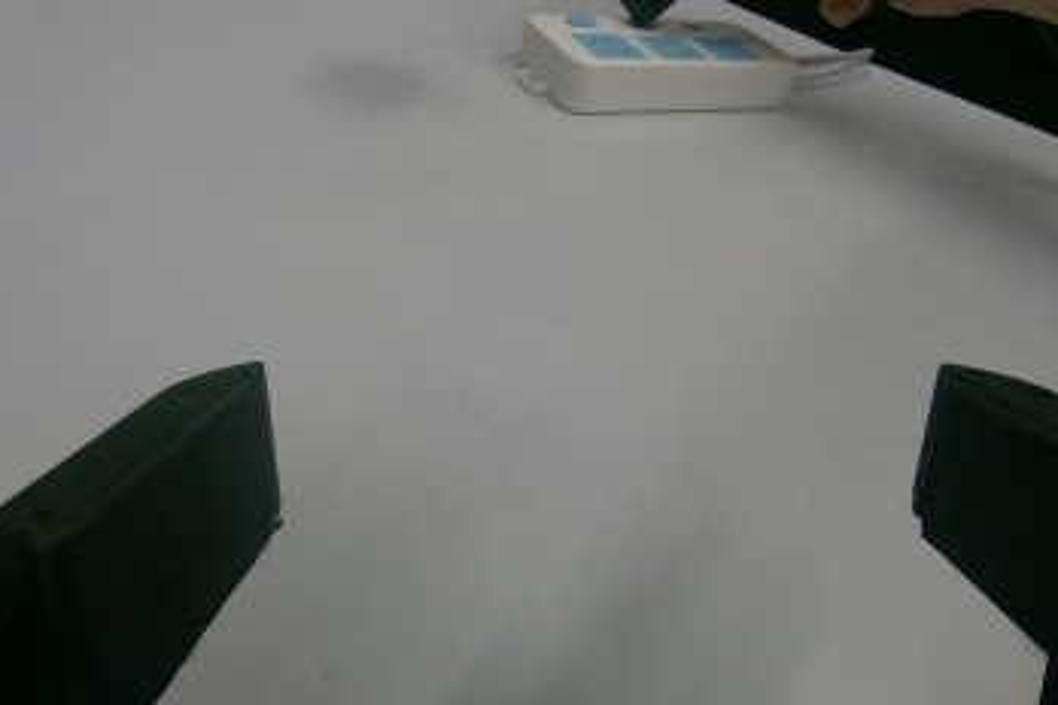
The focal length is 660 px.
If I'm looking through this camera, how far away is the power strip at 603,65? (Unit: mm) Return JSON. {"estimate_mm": 339}
